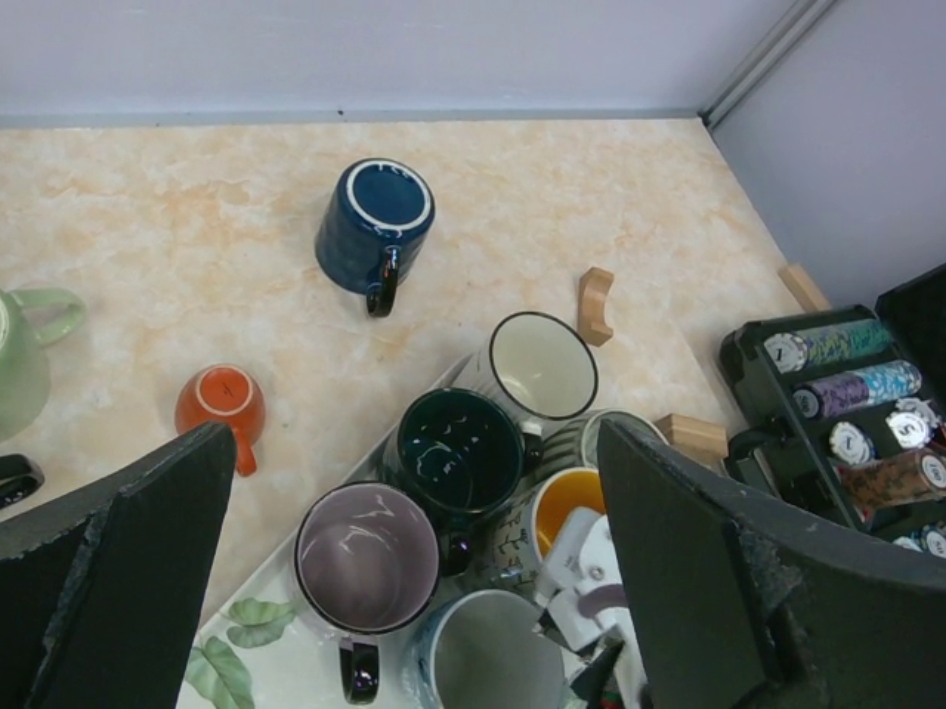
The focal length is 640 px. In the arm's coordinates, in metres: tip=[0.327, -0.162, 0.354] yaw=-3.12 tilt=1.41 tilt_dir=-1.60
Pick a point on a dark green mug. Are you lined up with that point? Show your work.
Dark green mug: pixel (457, 451)
Going straight down, the gripper lands at: (265, 623)
Error right in the picture ≈ 0.125 m
Error up in the picture ≈ 0.121 m
Picture right, in the arm's axes = (cos(yaw), sin(yaw)) = (cos(-3.12), sin(-3.12)) = (-1.000, -0.022)
Picture up, in the arm's axes = (-sin(yaw), cos(yaw)) = (0.022, -1.000)
Move = error right · picture right + error up · picture up = 0.125 · (-1.000, -0.022) + 0.121 · (0.022, -1.000) = (-0.122, -0.124) m
Goal = tip + move = (0.327, -0.162) + (-0.122, -0.124) = (0.205, -0.286) m
Length of the move = √((-0.122)² + (-0.124)²) = 0.174 m
Lined up (within 0.02 m)? 0.174 ≥ 0.02, so no
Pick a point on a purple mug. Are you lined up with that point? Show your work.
Purple mug: pixel (365, 559)
Going straight down, the gripper lands at: (265, 623)
Error right in the picture ≈ 0.063 m
Error up in the picture ≈ 0.043 m
Picture right, in the arm's axes = (cos(yaw), sin(yaw)) = (cos(-3.12), sin(-3.12)) = (-1.000, -0.022)
Picture up, in the arm's axes = (-sin(yaw), cos(yaw)) = (0.022, -1.000)
Move = error right · picture right + error up · picture up = 0.063 · (-1.000, -0.022) + 0.043 · (0.022, -1.000) = (-0.062, -0.044) m
Goal = tip + move = (0.327, -0.162) + (-0.062, -0.044) = (0.265, -0.206) m
Length of the move = √((-0.062)² + (-0.044)²) = 0.076 m
Lined up (within 0.02 m)? 0.076 ≥ 0.02, so no
